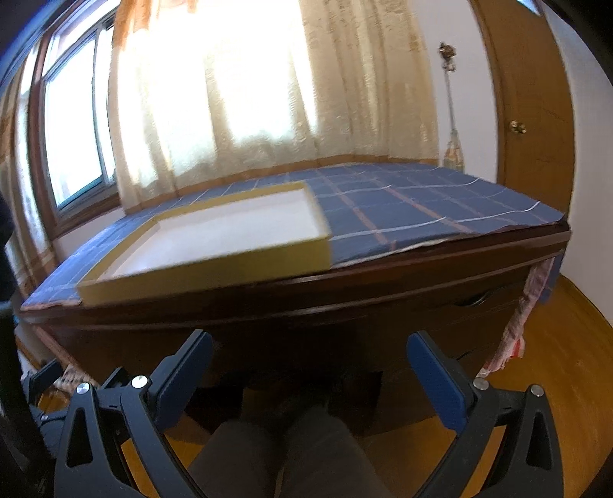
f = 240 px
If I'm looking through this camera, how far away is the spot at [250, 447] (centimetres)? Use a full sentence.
The estimated depth of the spot at [250, 447] from the camera is 29.3 cm.
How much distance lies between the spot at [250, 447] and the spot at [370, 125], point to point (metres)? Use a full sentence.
The real-world distance between the spot at [250, 447] and the spot at [370, 125] is approximately 0.843 m.
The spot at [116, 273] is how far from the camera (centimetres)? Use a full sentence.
Seen from the camera, the spot at [116, 273] lies at a depth of 24.9 cm.
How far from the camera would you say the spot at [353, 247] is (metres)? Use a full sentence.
The camera is separated from the spot at [353, 247] by 0.216 m.
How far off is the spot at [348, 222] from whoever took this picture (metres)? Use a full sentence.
From the lens, the spot at [348, 222] is about 0.273 m away.
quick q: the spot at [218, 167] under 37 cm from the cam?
nope
